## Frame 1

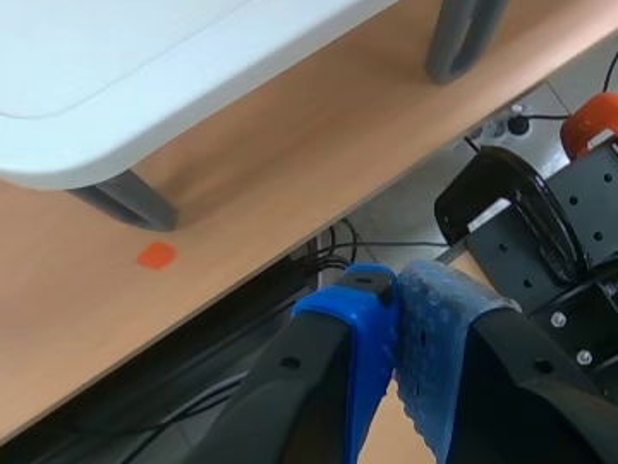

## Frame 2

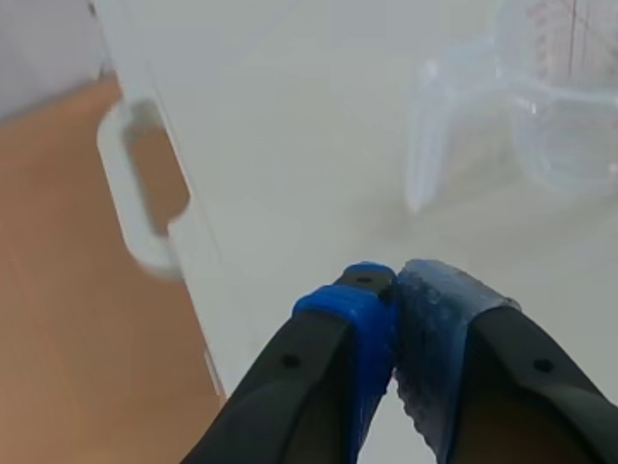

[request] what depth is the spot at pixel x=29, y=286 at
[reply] 66.8 cm
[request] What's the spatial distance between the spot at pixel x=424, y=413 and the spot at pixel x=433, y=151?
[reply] 22.1 cm
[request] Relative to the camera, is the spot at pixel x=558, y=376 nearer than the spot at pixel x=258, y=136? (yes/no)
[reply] Yes
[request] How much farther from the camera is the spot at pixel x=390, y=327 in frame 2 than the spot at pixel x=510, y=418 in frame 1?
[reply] 3.1 cm
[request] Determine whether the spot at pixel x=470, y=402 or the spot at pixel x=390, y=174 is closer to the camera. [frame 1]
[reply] The spot at pixel x=470, y=402
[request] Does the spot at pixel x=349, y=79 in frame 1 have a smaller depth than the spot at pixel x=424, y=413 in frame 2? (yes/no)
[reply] No
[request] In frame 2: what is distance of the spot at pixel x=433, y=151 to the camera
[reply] 32.0 cm
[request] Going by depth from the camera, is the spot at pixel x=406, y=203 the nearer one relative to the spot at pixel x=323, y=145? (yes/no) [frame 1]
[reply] No
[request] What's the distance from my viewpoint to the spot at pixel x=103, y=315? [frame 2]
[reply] 63.0 cm
